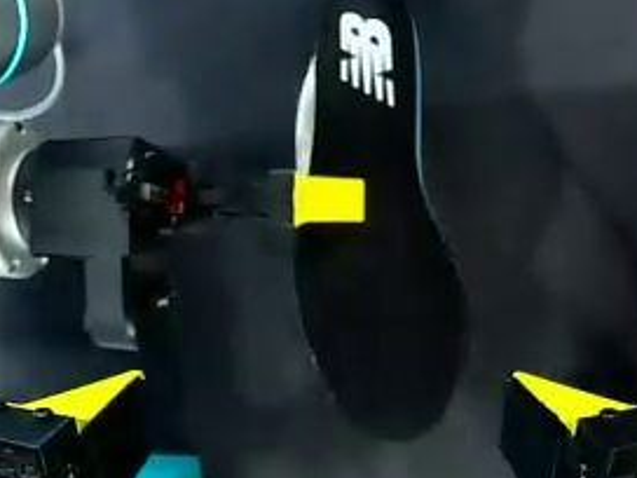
Operator: distance from the insole near column 378, row 254 to the spot at column 15, row 214? Report lengths in millimeters.
Robot: 202 mm
Operator: From the camera, how far is the spot at column 469, row 33? Report lengths in millimeters.
Robot: 484 mm
Operator: depth from camera for the spot at column 15, row 214
Report lengths in millimeters.
Robot: 238 mm
Operator: Range to the spot at column 591, row 235? Report lengths in millimeters.
Robot: 456 mm
Operator: Is it the spot at column 10, row 467 or the insole near column 378, row 254 that's farther from the camera?
Robot: the insole near column 378, row 254
Operator: I'd like to know the distance between the spot at column 469, row 33 and the spot at column 10, row 467. Report lengths in millimeters.
Robot: 537 mm
